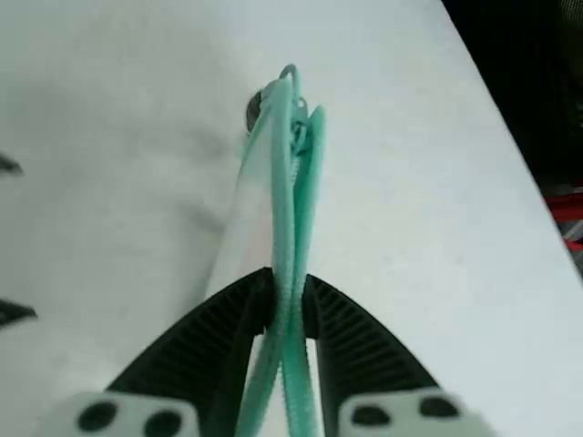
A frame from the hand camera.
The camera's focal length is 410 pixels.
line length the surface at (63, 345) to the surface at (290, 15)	0.298 meters.
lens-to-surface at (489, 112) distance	0.397 meters.
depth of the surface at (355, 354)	0.097 meters.
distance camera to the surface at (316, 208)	0.339 meters.
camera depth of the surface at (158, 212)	0.297 meters.
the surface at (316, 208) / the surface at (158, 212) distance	0.124 meters.
